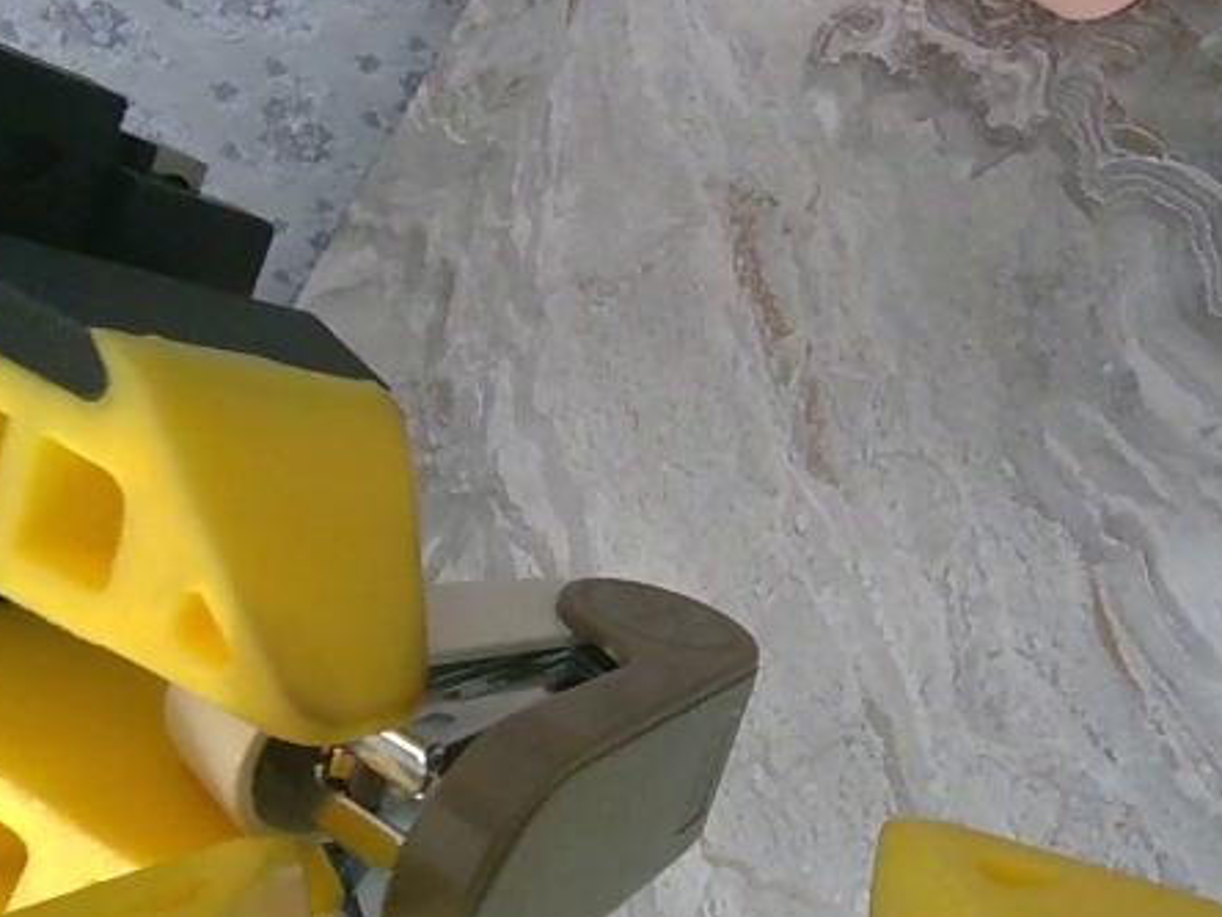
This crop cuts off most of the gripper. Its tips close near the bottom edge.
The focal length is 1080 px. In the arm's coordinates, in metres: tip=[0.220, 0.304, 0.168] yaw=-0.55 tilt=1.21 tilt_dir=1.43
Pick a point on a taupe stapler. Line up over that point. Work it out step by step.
Taupe stapler: pixel (576, 775)
Spot straight below the gripper: (591, 879)
Error right in the image ~ 0.003 m
Error up in the image ~ 0.007 m
Image right, in the arm's axes = (cos(yaw), sin(yaw)) = (cos(-0.55), sin(-0.55)) = (0.853, -0.523)
Image up, in the arm's axes = (-sin(yaw), cos(yaw)) = (0.523, 0.853)
Move = error right * image right + error up * image up = 0.003 * (0.853, -0.523) + 0.007 * (0.523, 0.853) = (0.006, 0.004) m
Goal = tip + move = (0.220, 0.304) + (0.006, 0.004) = (0.226, 0.308) m
Distance to move = sqrt(0.006**2 + 0.004**2) = 0.007 m
Lined up to begin with (within 0.02 m)? 0.007 < 0.02, so yes
